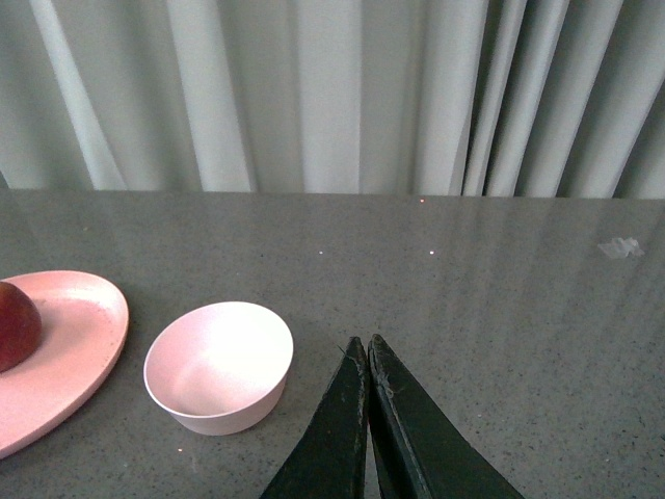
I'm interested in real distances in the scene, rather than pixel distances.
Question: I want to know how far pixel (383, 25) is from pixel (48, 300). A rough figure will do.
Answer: It's about 0.52 meters.

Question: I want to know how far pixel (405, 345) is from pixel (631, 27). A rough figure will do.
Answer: It's about 0.50 meters.

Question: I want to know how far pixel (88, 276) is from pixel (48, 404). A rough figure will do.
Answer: It's about 0.15 meters.

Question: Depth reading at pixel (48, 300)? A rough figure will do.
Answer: About 0.45 meters.

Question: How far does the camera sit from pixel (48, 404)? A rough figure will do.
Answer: I'd say 0.35 meters.

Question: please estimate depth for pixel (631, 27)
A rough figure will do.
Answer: Around 0.52 meters.

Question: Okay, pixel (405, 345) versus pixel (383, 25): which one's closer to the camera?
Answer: Pretty sure it's pixel (405, 345).

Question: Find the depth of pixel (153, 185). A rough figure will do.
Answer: I'd estimate 0.71 meters.

